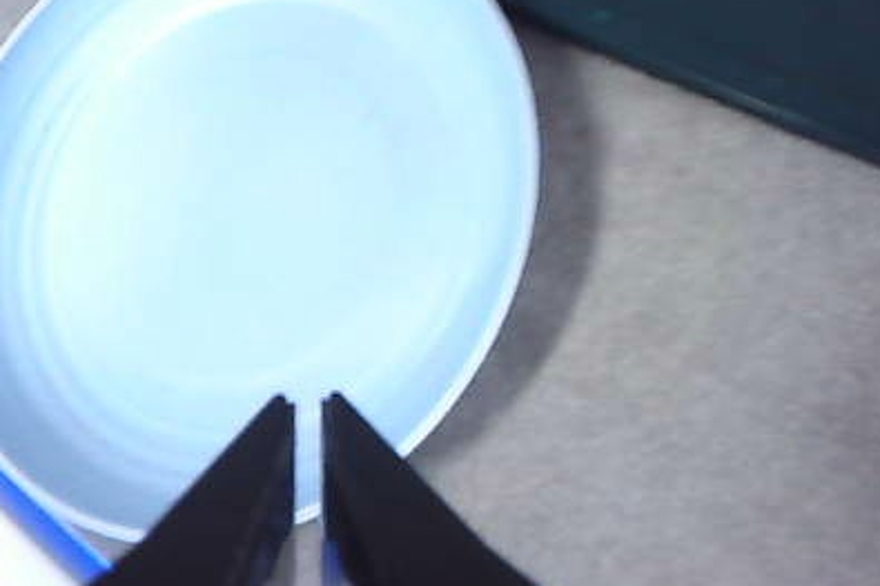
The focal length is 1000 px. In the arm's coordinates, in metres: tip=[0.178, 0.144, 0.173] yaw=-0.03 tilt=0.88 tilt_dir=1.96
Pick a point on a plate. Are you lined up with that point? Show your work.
Plate: pixel (237, 179)
Where the gripper would land, going straight down: (570, 523)
Offset right in the image ~ -0.093 m
Offset up in the image ~ 0.106 m
Image right, in the arm's axes = (cos(yaw), sin(yaw)) = (cos(-0.03), sin(-0.03)) = (1.000, -0.030)
Image up, in the arm's axes = (-sin(yaw), cos(yaw)) = (0.030, 1.000)
Move = offset right * image right + offset up * image up = -0.093 * (1.000, -0.030) + 0.106 * (0.030, 1.000) = (-0.090, 0.109) m
New position = tip + move = (0.178, 0.144) + (-0.090, 0.109) = (0.088, 0.253) m
Distance to move = sqrt((-0.090)**2 + 0.109**2) = 0.141 m
Lined up (within 0.02 m)? 0.141 >= 0.02, so no
